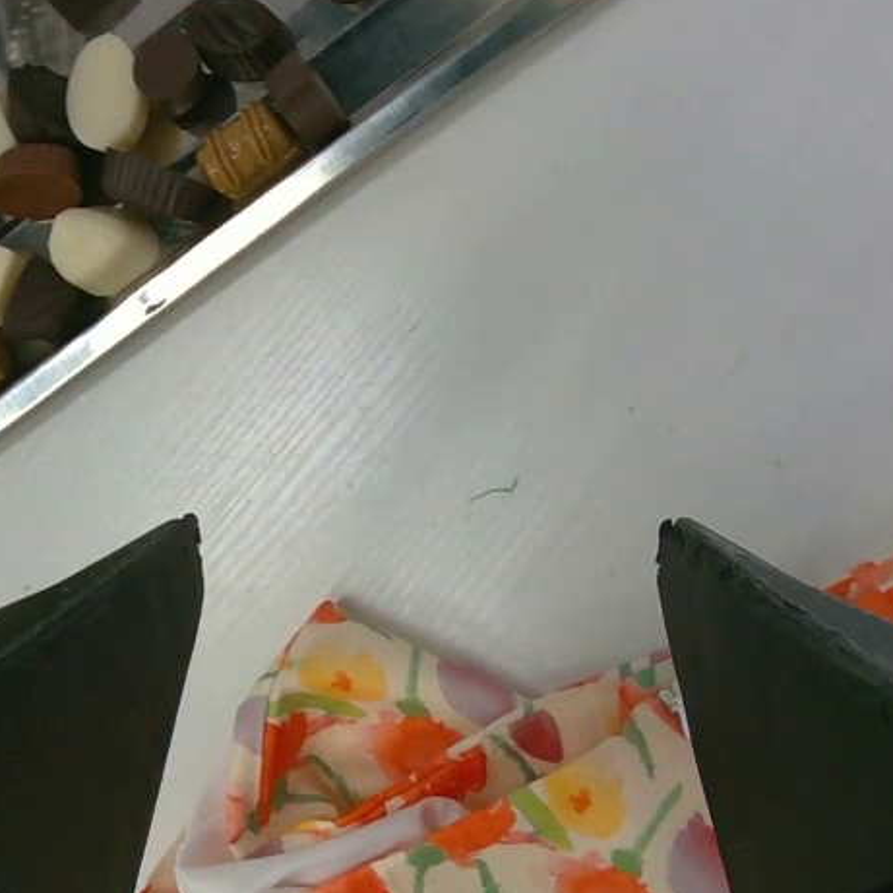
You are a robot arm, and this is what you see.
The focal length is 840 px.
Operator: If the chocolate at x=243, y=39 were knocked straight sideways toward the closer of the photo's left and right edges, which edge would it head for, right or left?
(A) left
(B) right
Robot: A
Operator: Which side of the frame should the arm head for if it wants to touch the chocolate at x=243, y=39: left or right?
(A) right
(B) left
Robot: B
